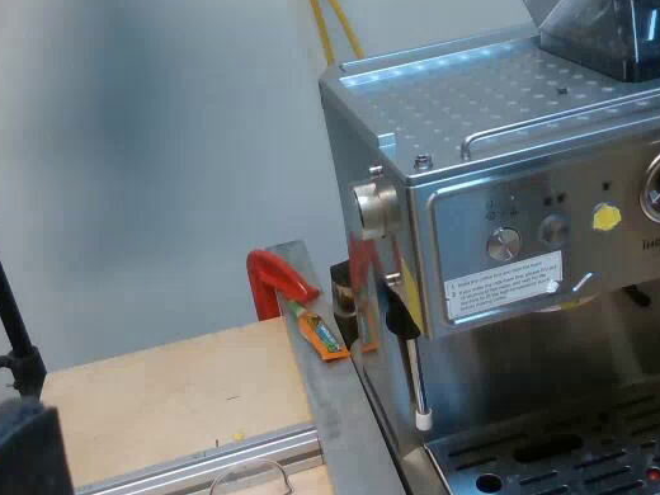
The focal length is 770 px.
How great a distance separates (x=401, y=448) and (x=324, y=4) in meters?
0.888

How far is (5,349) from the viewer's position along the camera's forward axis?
4.630ft

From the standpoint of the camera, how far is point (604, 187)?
411 millimetres

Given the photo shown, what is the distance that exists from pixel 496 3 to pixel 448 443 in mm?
965

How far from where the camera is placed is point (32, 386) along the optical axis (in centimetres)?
106.0

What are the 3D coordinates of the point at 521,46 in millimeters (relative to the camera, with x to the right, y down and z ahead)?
(143, -150, 578)

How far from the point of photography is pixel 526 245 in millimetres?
416

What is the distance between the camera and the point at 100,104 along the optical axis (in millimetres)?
1286

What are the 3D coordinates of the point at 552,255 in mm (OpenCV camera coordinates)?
(123, 5, 423)

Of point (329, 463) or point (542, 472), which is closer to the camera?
point (542, 472)

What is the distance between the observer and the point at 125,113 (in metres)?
1.298

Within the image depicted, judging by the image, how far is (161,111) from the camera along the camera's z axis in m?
1.307

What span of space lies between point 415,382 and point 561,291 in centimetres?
16.8

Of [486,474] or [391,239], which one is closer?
[391,239]

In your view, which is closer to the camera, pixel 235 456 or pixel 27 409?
pixel 27 409

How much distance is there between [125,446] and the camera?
752 mm

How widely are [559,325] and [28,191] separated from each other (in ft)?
3.336

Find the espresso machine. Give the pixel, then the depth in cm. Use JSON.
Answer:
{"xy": [513, 112], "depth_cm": 44.9}
